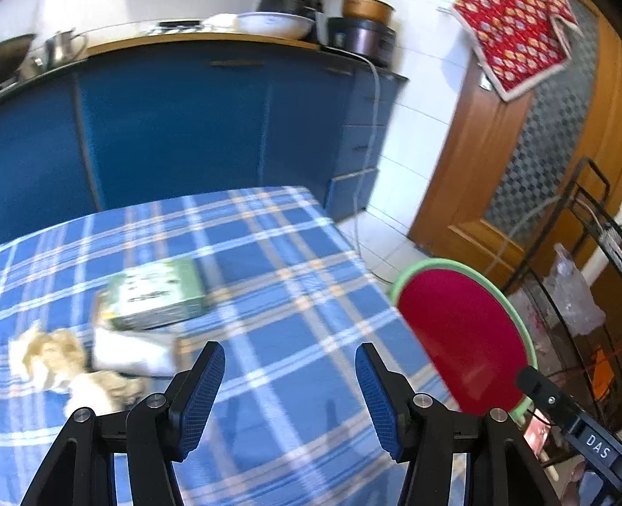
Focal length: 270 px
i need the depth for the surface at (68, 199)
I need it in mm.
380mm or so.

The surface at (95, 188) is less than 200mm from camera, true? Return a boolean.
false

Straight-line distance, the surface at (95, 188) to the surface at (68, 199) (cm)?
I'd say 6.8cm.

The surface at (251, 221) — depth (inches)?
Depth: 13.0in.

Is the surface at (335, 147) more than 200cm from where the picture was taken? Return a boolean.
false

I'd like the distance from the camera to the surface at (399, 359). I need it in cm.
Close to 21.5cm.

